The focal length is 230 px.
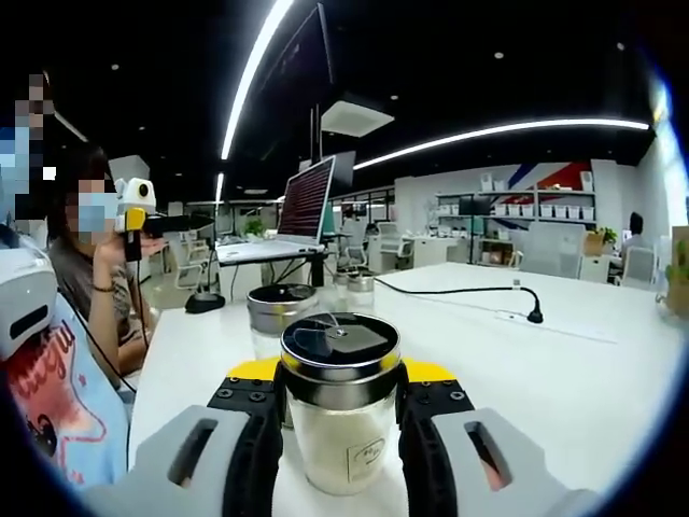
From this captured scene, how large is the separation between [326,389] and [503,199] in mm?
5448

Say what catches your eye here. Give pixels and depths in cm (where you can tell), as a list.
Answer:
- white bench (603, 365)
- light printed shirt (48, 400)
- black cable (463, 290)
- seasoning bottle (337, 404): 7.8 cm

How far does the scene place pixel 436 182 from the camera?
4805 mm

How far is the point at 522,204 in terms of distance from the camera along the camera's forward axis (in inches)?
140.16

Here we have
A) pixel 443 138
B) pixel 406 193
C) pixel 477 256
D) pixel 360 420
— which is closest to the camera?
pixel 360 420

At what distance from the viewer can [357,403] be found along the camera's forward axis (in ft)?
0.257

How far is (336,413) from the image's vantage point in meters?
0.079

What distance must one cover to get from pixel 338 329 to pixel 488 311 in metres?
0.433

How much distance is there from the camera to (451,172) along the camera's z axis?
460.2 centimetres

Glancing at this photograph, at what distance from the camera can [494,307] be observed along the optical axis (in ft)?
1.353

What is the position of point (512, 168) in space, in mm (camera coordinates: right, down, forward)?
(3862, -2026, 3765)

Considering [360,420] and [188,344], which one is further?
[188,344]

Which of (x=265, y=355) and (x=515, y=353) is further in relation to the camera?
(x=515, y=353)

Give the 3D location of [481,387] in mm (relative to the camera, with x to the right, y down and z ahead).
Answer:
(153, 142, 185)

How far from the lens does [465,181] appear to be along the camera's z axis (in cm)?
444.8

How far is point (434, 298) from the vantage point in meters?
0.512

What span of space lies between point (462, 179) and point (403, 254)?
2.607 m

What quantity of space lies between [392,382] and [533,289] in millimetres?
702
